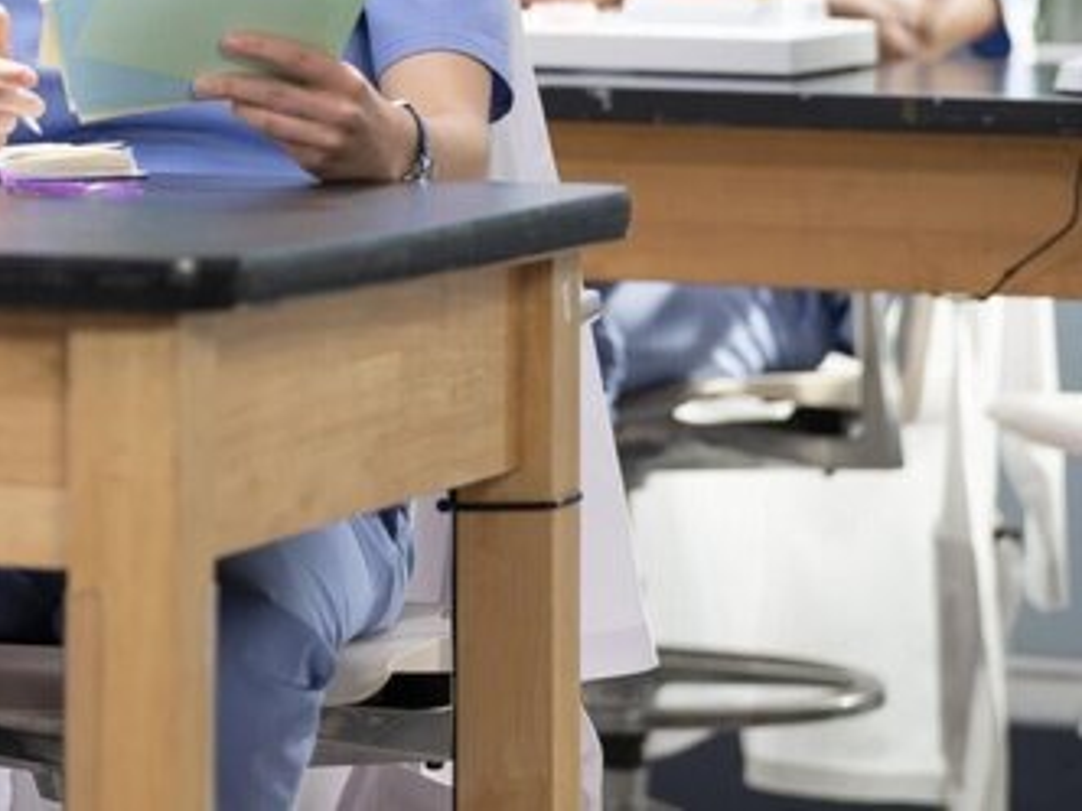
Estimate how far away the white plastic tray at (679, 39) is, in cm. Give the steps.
Endpoints: (523, 39), (878, 48)
True span ≈ 33.6 cm
Apparent span = √((878 − 523)² + (48 − 39)²) = 355 px
Focal length ≈ 6920 px
Distance from the camera = focal length × true span / apparent span = 6920 × 33.6 / 355 = 655.0 cm
